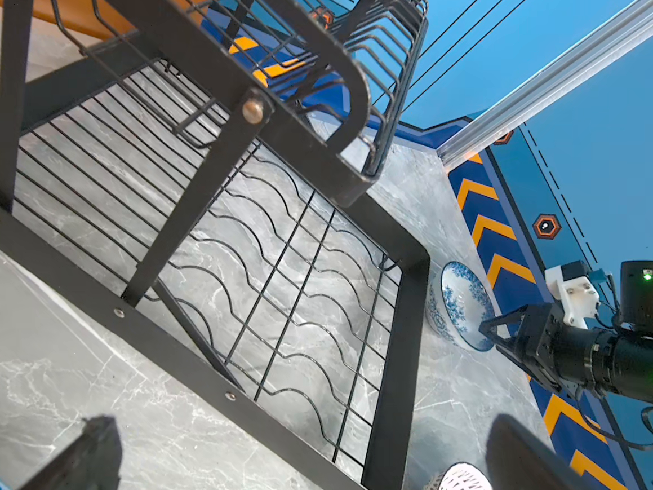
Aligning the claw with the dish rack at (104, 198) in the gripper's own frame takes 18 centimeters left and 5 centimeters down.
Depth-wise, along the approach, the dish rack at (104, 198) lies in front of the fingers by 26 centimeters.
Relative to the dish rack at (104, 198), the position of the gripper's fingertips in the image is lower.
